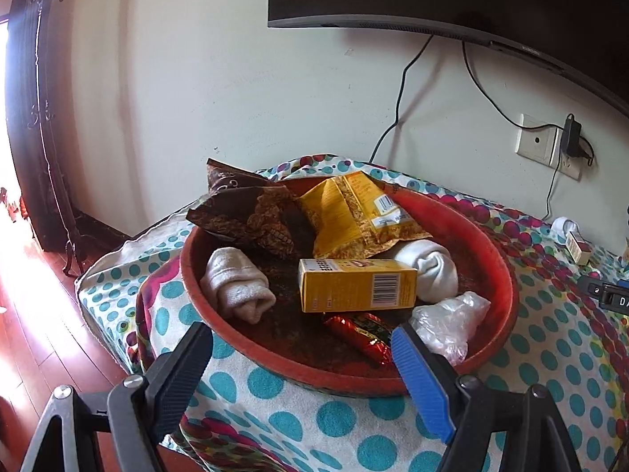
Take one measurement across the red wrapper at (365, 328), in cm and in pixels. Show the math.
Real span ≈ 2.7 cm
Edges: (354, 347), (375, 315)
Apparent span = √((375 - 354)² + (347 - 315)²) = 38 px
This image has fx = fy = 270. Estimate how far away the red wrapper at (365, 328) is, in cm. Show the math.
Depth = focal length · real span / apparent span = 270 · 2.7 / 38 = 19.2 cm
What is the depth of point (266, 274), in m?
0.26
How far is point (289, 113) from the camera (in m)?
0.59
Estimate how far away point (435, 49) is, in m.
0.38
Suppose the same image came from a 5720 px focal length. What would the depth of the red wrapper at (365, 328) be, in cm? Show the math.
Depth = focal length · real span / apparent span = 5720 · 2.7 / 38 = 406.4 cm
